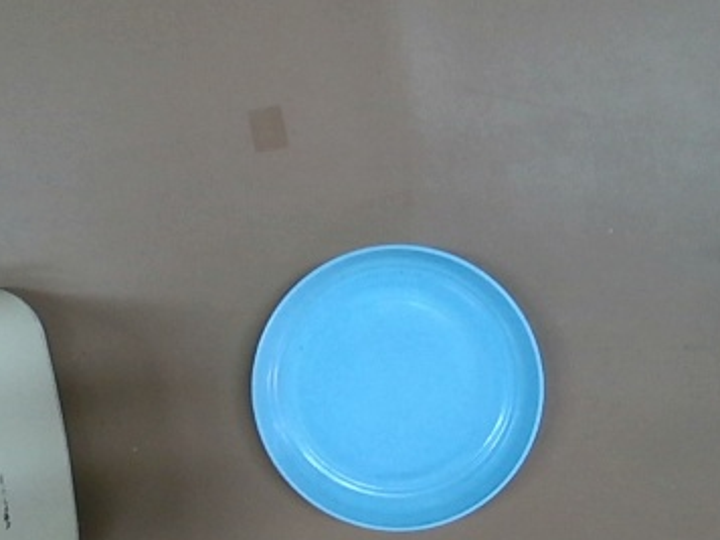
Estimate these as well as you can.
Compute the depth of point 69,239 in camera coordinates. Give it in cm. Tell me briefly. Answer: In this image, the depth of point 69,239 is roughly 55.3 cm.
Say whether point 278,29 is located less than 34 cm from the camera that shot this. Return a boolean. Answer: false
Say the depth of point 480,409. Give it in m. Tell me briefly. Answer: The estimated depth of point 480,409 from the camera is 0.554 m.
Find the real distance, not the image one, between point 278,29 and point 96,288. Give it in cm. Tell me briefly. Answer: The distance of point 278,29 from point 96,288 is about 22.5 cm.
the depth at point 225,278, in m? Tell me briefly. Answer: Looking through the camera, point 225,278 is about 0.556 m away.
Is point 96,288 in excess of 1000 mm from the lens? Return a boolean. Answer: false
